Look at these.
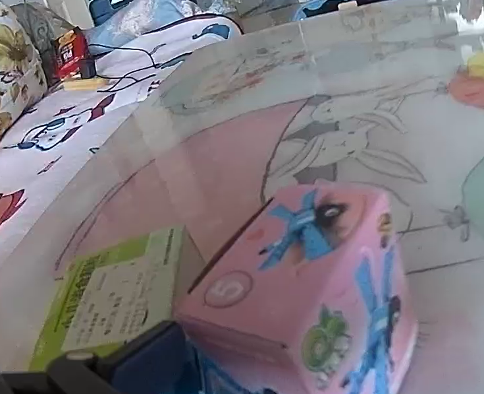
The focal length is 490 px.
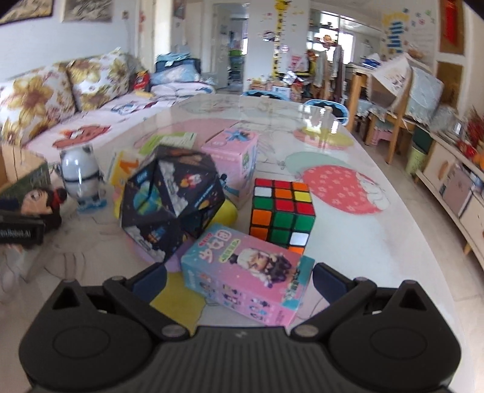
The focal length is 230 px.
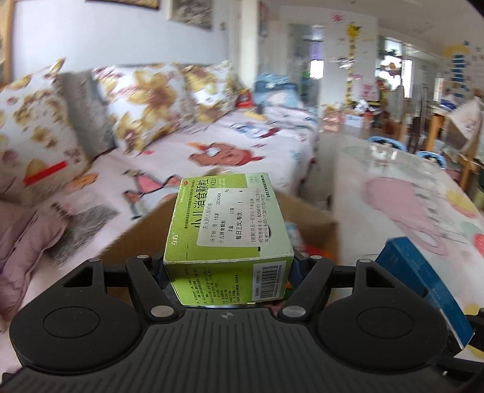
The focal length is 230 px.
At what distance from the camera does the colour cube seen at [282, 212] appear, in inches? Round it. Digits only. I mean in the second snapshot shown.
6
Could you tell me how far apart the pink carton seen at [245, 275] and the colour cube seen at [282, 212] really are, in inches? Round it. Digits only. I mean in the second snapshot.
2
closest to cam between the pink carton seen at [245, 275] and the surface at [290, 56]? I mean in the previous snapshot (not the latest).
pink carton seen at [245, 275]
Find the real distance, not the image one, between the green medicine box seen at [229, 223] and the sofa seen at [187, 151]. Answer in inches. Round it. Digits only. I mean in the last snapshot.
25
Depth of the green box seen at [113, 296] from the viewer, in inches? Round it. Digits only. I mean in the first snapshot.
7
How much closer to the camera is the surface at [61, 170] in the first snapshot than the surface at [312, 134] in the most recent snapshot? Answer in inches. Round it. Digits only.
12
